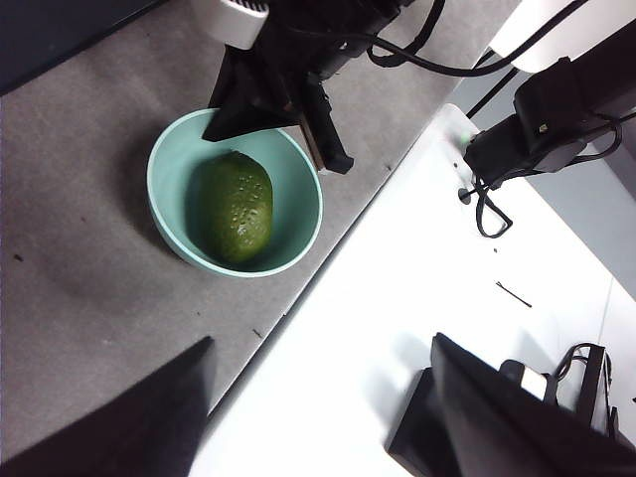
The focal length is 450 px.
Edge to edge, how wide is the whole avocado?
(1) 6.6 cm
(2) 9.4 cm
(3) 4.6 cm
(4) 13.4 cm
3
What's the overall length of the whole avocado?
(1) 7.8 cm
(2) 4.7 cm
1
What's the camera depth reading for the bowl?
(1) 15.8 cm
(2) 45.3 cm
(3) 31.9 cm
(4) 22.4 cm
3
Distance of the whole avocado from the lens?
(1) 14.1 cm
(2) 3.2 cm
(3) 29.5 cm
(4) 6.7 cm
3
